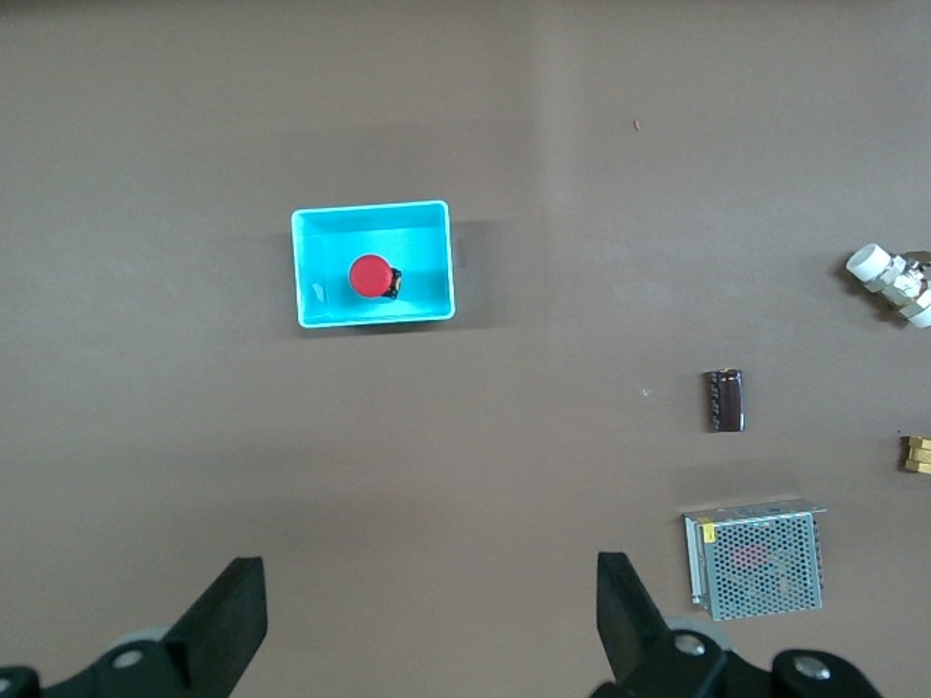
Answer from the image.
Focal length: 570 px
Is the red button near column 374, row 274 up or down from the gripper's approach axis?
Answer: Up.
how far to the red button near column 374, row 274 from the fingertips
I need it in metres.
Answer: 0.37 m.
